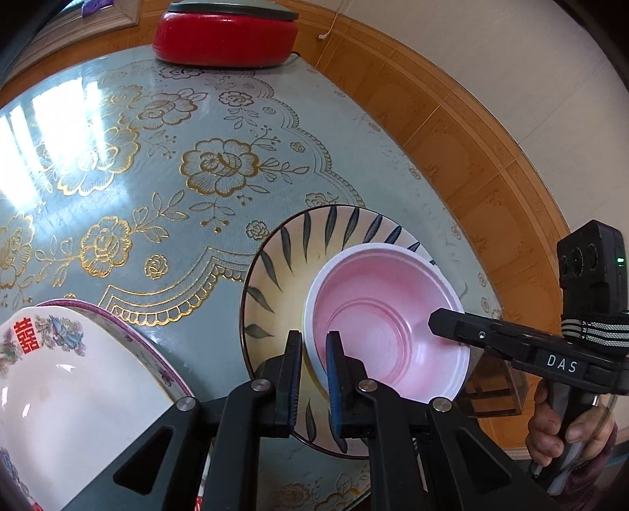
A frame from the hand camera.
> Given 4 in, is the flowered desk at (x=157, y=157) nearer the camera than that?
no
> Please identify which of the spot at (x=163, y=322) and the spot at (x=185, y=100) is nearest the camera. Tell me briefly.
The spot at (x=163, y=322), by the look of it.
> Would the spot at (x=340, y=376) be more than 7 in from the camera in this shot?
no
